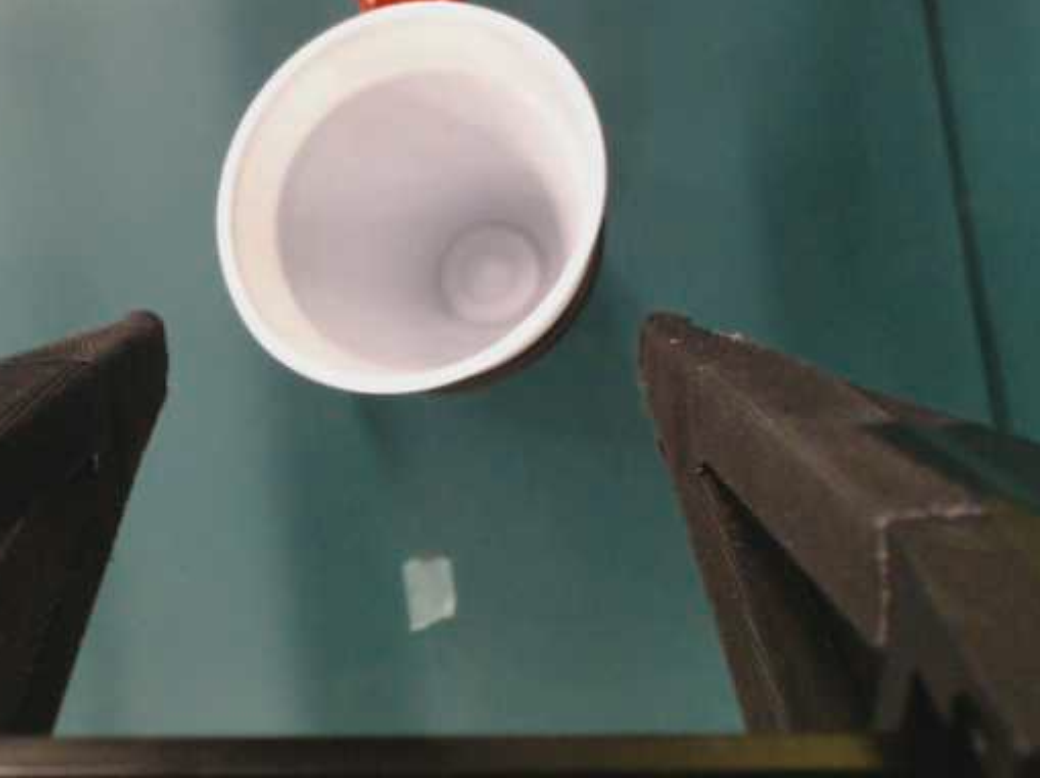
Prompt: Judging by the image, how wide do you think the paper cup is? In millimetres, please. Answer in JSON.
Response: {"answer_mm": 75}

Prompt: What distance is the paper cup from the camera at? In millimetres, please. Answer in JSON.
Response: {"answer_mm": 299}

